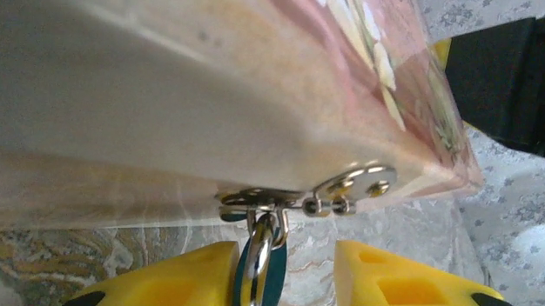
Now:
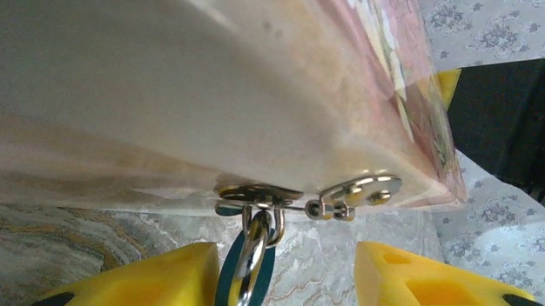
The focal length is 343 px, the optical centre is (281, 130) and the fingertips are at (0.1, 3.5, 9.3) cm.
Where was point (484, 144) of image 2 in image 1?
[482, 108]
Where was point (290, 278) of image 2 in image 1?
[305, 253]
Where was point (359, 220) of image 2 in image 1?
[377, 210]
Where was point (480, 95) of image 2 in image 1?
[472, 60]
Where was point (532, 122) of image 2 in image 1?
[529, 80]
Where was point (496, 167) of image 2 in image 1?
[498, 129]
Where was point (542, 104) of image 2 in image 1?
[537, 62]
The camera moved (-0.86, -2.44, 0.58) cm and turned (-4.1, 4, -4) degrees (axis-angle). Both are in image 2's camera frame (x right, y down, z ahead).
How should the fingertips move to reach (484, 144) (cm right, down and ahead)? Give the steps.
Match in image 1: (482, 108)
Lens distortion: small
Without the rotation = (482, 108) rotated by (4.1, -4, 4) degrees = (454, 97)
Parallax in y = 97 - 144 = -47 px
Pixels from centre = 97 - 130 = -33 px
Depth = (focal length * move down - pixels from centre * move ahead) / parallax = (343 * (-2.44) - (-33) * 0.58) / (-47) = (-836.92 - (-19.14)) / (-47) = -817.78 / (-47) = 17.4 cm
Right of the camera = (x - centre x) * depth / focal length = (484 - 281) * 17.4 / 343 = 10.3 cm
Down from the camera = (y - centre y) * depth / focal length = (144 - 130) * 17.4 / 343 = 0.7 cm
Offset = (right, down, depth) - fingertips = (10.3, 0.7, 17.4) - (0.1, 3.5, 9.3) = (10.2, -2.8, 8.1) cm
Between the fingers? no
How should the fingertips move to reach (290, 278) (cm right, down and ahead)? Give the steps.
Match in image 1: (305, 253)
Lens distortion: small
Without the rotation = (305, 253) rotated by (4.1, -4, 4) degrees = (273, 226)
Parallax in y = 226 - 278 = -52 px
Pixels from centre = 226 - 130 = 96 px
Depth = (focal length * move down - pixels from centre * move ahead) / parallax = (343 * (-2.44) - 96 * 0.58) / (-52) = (-836.92 - 55.68) / (-52) = -892.6 / (-52) = 17.2 cm
Right of the camera = (x - centre x) * depth / focal length = (290 - 281) * 17.2 / 343 = 0.5 cm
Down from the camera = (y - centre y) * depth / focal length = (278 - 130) * 17.2 / 343 = 7.4 cm
Offset = (right, down, depth) - fingertips = (0.5, 7.4, 17.2) - (0.1, 3.5, 9.3) = (0.4, 3.9, 7.9) cm
Between the fingers? no
